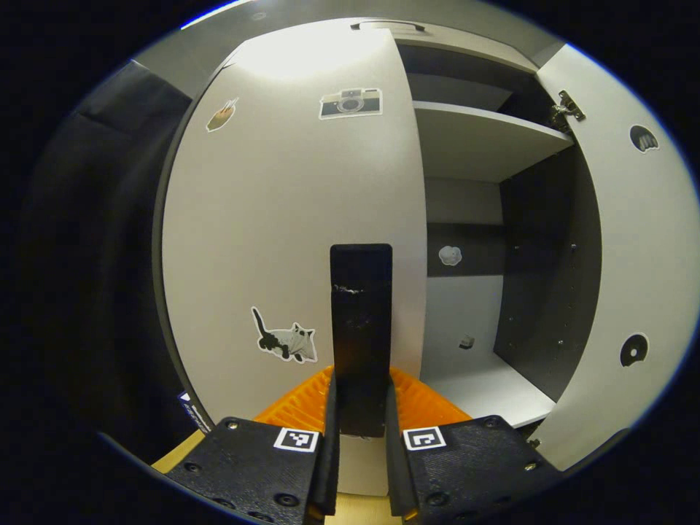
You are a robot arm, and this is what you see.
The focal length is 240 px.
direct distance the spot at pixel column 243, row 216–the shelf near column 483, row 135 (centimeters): 31.3
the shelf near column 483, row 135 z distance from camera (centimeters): 23.4
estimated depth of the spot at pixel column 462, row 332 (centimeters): 42.8
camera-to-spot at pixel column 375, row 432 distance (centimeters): 10.7
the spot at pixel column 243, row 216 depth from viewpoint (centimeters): 17.5
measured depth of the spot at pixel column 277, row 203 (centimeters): 17.0
